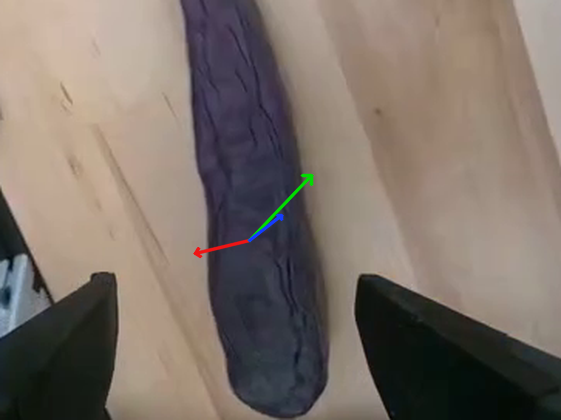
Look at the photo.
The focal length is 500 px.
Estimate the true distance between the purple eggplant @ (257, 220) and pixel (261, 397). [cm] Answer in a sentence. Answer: distance from the purple eggplant @ (257, 220) to pixel (261, 397) is roughly 6.4 cm
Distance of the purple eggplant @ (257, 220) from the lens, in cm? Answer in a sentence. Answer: The purple eggplant @ (257, 220) has a depth from the camera of 15.7 cm.
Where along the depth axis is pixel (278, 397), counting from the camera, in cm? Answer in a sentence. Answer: In this image, the depth of pixel (278, 397) is roughly 17.3 cm.
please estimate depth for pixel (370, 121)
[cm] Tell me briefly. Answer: Along the camera's viewing axis, pixel (370, 121) is 16.2 cm out.
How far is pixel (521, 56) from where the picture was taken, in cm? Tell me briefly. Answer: The image puts pixel (521, 56) at a depth of 14.8 cm.
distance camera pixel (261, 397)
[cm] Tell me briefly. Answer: The distance between the lens and pixel (261, 397) is 17.3 cm.
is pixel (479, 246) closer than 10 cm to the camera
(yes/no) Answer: No
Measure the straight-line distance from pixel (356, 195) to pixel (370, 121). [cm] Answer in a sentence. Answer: Measured in 3D, the distance from pixel (356, 195) to pixel (370, 121) is 2.4 cm.
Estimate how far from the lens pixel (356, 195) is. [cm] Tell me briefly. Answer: Pixel (356, 195) sits 17.0 cm from the camera.
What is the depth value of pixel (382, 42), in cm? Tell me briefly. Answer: The depth of pixel (382, 42) is 15.4 cm.
